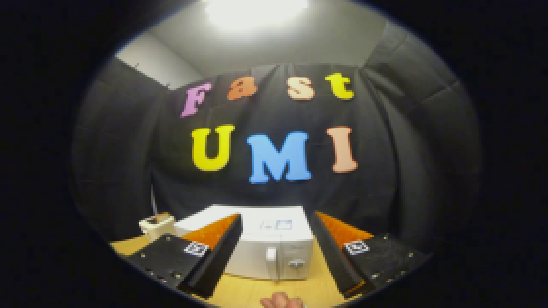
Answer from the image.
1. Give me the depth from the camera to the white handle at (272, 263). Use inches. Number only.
9.4
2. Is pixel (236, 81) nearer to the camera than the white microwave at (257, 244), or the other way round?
white microwave at (257, 244)
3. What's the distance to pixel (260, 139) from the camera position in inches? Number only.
30.1
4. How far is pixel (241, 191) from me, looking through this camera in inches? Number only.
29.3
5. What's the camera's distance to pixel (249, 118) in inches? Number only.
31.2
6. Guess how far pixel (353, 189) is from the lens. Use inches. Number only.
26.4
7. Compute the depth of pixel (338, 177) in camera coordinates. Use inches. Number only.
27.3
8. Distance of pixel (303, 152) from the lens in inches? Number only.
28.7
